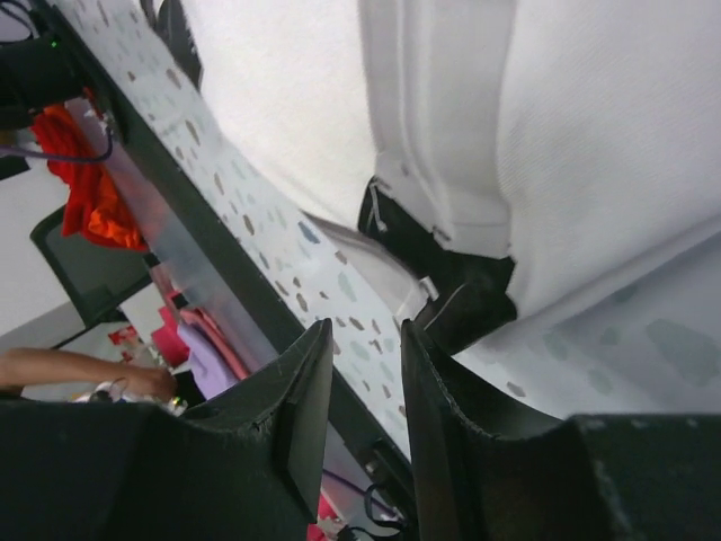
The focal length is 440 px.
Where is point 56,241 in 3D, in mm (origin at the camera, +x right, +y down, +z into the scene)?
(-1043, -119, 1462)

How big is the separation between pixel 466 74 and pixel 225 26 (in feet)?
0.289

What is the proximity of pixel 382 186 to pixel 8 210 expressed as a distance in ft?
9.207

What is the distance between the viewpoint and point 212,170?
0.332 metres

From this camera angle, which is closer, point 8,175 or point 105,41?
point 105,41

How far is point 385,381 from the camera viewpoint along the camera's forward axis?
0.279 m

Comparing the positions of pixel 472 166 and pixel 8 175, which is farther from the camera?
pixel 8 175

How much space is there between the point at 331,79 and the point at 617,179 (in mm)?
73

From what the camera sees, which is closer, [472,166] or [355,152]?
[472,166]

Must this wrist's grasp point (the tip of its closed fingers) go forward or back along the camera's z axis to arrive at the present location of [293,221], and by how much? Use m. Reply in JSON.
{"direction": "forward", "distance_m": 0.111}

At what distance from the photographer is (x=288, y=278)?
0.325 meters

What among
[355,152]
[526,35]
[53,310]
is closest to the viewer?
[526,35]

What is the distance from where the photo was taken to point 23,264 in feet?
7.092

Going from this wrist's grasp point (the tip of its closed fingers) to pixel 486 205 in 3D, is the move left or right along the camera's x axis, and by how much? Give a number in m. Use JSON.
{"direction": "right", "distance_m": 0.028}

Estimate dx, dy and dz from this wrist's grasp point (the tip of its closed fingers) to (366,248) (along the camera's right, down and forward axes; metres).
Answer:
(0.000, -0.028, 0.010)

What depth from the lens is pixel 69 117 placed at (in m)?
0.775

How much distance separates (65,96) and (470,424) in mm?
576

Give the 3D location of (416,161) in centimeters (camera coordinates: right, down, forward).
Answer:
(1.2, -2.9, 11.0)

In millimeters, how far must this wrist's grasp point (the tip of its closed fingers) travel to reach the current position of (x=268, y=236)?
181

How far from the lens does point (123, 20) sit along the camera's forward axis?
1.019ft

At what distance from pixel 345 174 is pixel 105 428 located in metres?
0.114

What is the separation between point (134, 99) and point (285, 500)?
43.7cm

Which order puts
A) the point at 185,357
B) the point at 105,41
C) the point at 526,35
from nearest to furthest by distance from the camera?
1. the point at 526,35
2. the point at 105,41
3. the point at 185,357

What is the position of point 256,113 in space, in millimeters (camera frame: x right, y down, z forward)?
(-39, -56, 150)

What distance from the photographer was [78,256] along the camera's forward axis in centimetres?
145.5

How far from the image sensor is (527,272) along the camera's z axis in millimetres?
106

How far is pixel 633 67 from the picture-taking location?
0.066m
